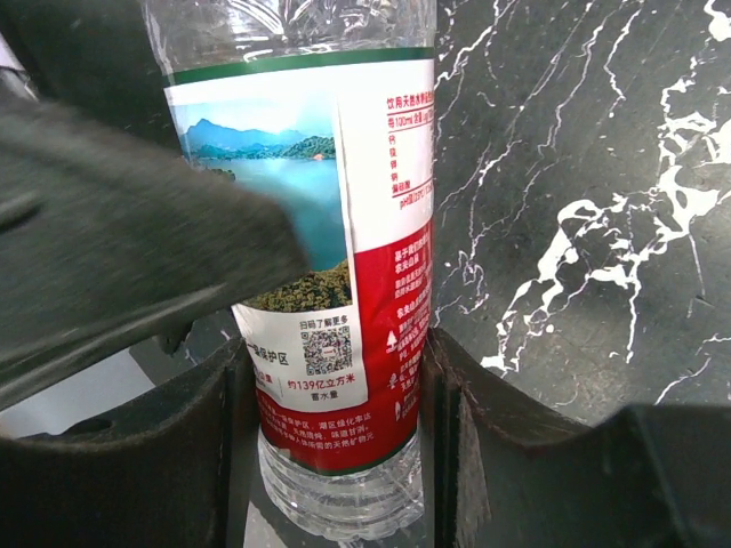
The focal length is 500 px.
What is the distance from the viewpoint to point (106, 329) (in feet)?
0.229

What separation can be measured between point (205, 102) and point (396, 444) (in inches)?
3.58

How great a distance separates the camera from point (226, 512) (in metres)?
0.094

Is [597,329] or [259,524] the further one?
[259,524]

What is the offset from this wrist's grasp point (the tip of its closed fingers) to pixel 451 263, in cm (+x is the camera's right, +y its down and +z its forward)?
(6.1, -2.5, 16.2)

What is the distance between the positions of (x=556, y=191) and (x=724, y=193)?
0.078 metres

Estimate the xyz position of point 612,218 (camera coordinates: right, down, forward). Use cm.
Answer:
(13.2, -3.0, 26.1)

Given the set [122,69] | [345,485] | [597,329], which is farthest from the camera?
[597,329]

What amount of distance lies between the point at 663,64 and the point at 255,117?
0.242 meters

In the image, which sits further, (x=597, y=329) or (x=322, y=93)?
(x=597, y=329)

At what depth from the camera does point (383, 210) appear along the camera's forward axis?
9.9 centimetres

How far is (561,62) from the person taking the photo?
269 millimetres

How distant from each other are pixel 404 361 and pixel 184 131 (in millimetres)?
69

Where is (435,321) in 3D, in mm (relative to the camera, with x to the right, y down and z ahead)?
(45, 31, 320)

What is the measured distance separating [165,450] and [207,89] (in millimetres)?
62

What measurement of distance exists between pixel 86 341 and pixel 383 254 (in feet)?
0.183

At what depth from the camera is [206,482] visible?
3.23 inches

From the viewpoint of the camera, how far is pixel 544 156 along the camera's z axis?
0.277 metres

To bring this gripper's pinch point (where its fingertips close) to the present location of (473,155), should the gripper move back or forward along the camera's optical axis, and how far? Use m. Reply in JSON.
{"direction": "forward", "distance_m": 0.149}

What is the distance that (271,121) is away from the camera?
8.9 cm

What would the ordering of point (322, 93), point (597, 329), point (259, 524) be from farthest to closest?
point (259, 524) > point (597, 329) > point (322, 93)

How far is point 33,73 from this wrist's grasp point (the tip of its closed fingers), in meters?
0.124

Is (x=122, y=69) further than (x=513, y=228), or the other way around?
(x=513, y=228)

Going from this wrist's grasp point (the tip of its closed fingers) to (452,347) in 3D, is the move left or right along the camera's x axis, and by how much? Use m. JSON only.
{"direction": "right", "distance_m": 0.028}

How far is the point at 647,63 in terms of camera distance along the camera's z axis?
0.248 metres

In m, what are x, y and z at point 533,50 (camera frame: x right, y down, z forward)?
(0.094, -0.125, 0.276)

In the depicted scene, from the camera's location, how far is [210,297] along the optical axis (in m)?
0.071
